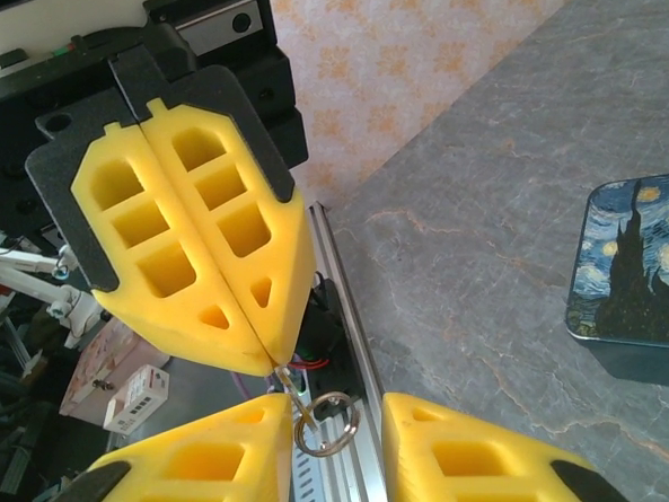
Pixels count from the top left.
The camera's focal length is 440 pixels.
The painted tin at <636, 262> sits 28 cm from the camera.
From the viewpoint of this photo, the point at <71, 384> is 91 cm away.
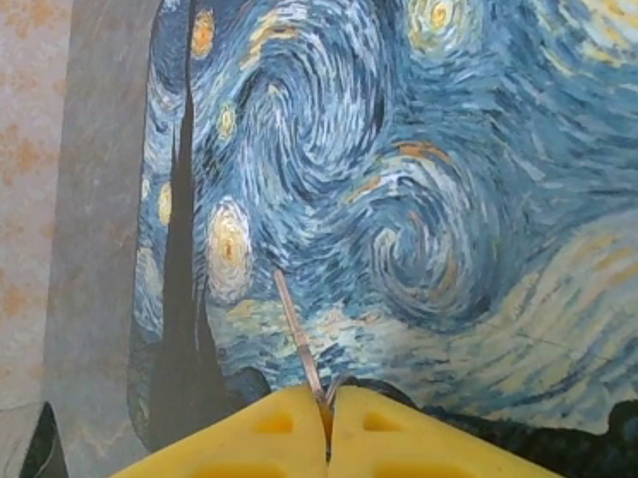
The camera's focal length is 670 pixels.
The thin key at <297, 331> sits 13 cm from the camera.
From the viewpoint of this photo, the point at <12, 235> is 66 cm away.
